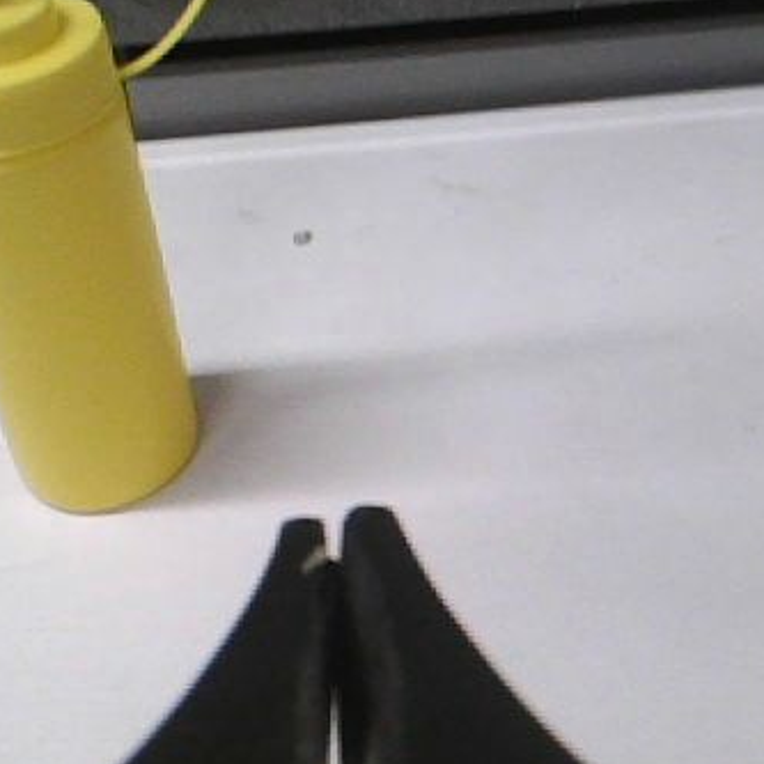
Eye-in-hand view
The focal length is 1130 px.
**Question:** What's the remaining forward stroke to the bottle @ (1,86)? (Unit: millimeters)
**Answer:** The forward offset of the bottle @ (1,86) from the gripper's fingertips along the gripper's axis is 176 millimeters.

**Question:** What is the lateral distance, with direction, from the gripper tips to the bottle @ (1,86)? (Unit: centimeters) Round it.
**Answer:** Lining my fingers up with the bottle @ (1,86) takes a sideways move of 9 centimeters left.

